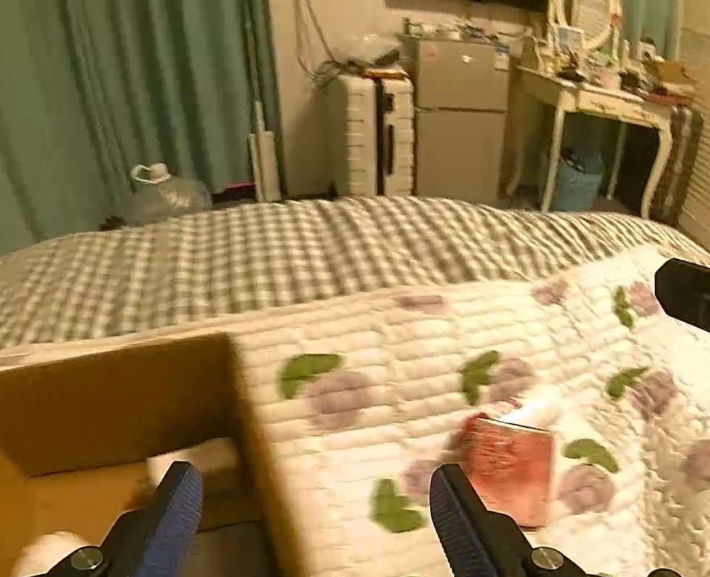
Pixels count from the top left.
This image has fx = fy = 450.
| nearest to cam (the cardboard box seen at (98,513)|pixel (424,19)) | the cardboard box seen at (98,513) |
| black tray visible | false |
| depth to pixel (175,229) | 0.46 m |
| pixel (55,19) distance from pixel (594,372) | 2.18 m |
